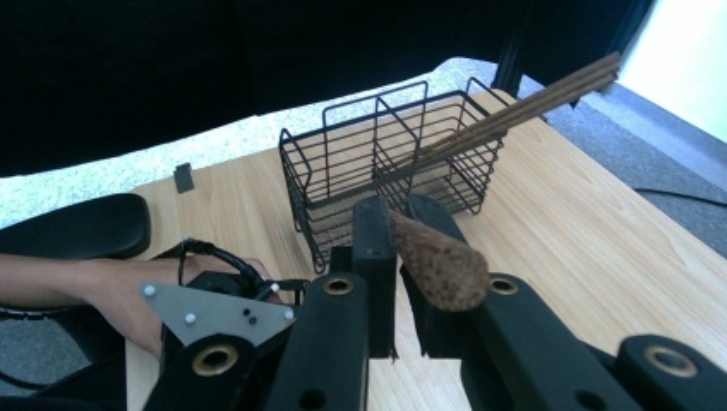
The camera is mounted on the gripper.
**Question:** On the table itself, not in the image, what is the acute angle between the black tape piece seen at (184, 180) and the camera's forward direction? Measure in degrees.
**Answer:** 25

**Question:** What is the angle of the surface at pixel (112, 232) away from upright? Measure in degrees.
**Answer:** 86

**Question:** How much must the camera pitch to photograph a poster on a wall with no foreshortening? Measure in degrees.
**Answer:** 48

